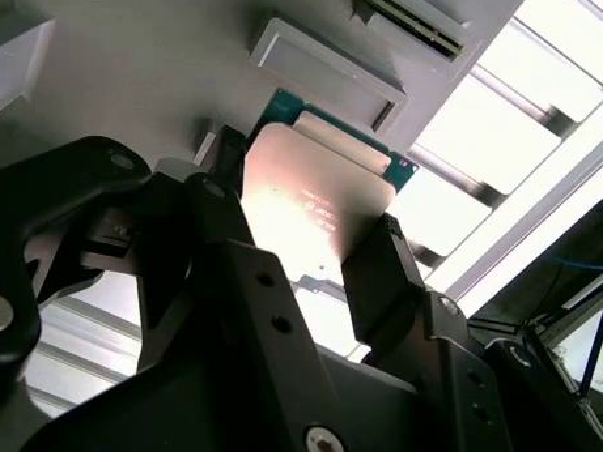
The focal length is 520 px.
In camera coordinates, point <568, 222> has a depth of 9.6 in.
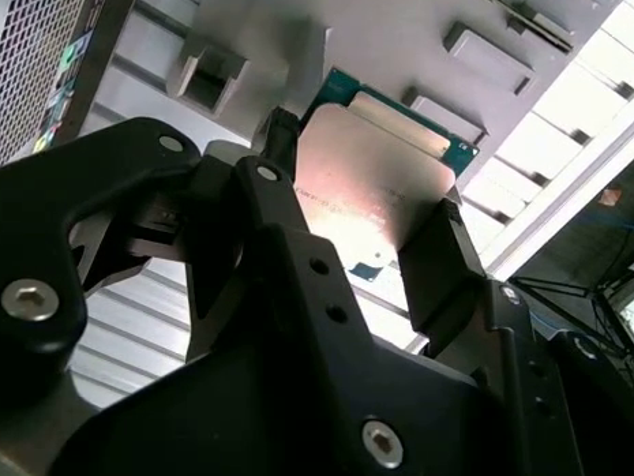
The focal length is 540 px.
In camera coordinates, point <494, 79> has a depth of 13.3 in.
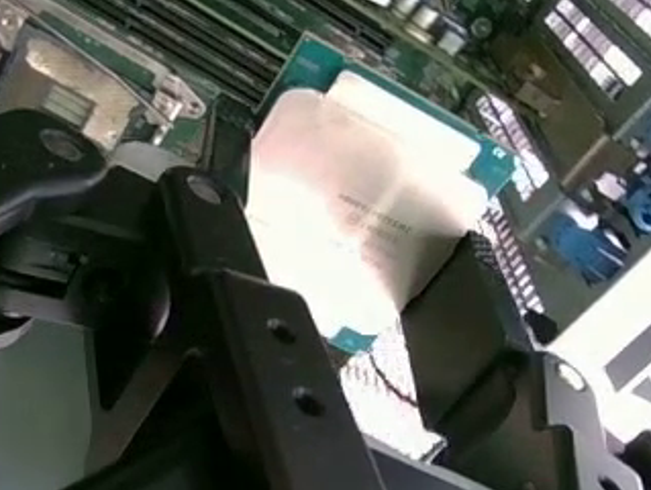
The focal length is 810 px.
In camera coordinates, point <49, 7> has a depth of 12.6 in.
